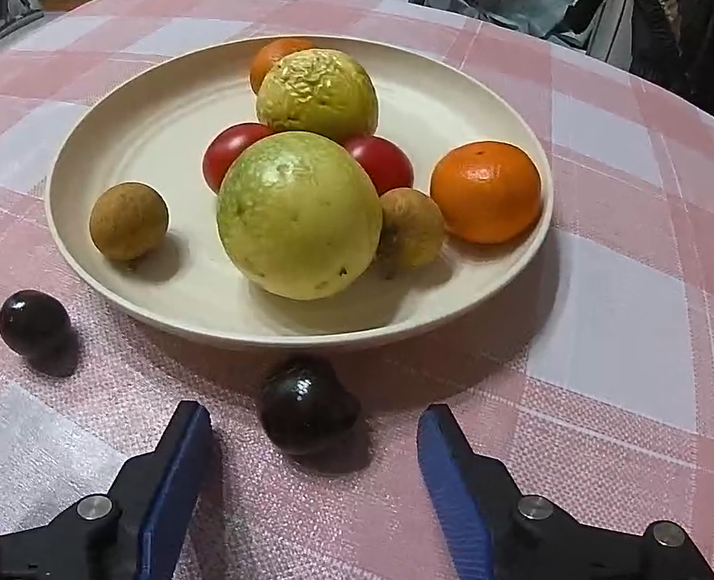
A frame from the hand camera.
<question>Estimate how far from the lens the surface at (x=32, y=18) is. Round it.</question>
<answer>186 centimeters</answer>
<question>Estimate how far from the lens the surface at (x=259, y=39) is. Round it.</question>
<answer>23 centimeters</answer>
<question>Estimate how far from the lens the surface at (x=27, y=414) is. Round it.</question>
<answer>12 centimeters</answer>
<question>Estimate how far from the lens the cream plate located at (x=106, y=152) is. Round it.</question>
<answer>19 centimeters</answer>
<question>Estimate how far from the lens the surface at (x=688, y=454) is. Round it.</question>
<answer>12 centimeters</answer>
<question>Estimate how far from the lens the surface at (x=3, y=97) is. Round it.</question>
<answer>25 centimeters</answer>
